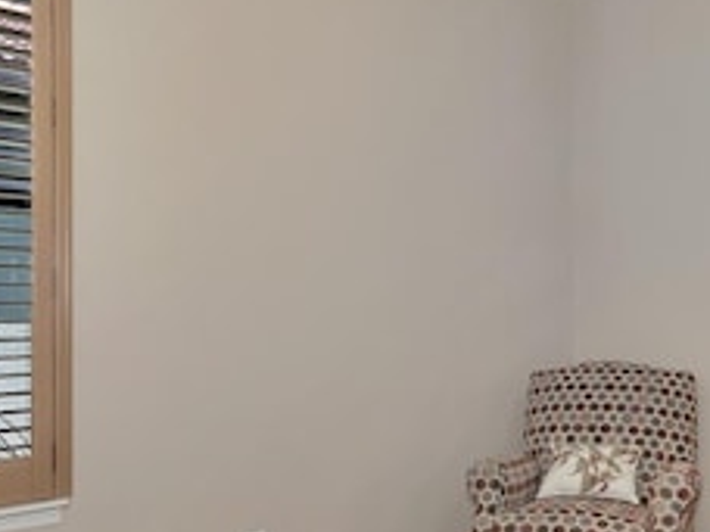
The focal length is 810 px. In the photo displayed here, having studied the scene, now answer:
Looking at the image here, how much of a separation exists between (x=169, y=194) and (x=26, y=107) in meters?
0.47

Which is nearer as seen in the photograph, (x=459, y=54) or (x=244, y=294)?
(x=244, y=294)

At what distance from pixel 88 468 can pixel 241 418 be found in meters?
0.52

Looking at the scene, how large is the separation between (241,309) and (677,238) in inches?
75.8

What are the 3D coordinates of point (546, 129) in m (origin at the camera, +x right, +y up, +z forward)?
(0.98, 0.67, 3.95)

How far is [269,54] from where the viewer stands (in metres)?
3.11

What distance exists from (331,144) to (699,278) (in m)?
1.68

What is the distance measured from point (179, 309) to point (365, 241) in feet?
2.65

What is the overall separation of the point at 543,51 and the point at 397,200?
1.22 m

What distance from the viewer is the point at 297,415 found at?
3.11m

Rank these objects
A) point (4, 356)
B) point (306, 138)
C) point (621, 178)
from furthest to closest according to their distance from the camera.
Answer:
point (621, 178)
point (306, 138)
point (4, 356)

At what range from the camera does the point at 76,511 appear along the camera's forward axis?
2.69 meters

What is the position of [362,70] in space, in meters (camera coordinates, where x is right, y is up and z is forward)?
(0.07, 0.78, 3.34)

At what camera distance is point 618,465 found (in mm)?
2934

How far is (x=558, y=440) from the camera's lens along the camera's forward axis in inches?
128

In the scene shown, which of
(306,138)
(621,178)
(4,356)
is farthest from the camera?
(621,178)

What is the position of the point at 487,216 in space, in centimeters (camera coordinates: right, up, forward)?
(64, 22, 370)

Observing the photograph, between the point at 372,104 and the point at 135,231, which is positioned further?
the point at 372,104

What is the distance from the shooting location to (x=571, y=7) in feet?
13.4

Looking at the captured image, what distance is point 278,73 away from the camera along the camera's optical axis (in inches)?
123

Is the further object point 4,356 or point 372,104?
point 372,104

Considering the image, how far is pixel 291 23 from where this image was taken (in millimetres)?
3164

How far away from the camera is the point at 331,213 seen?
3.24m
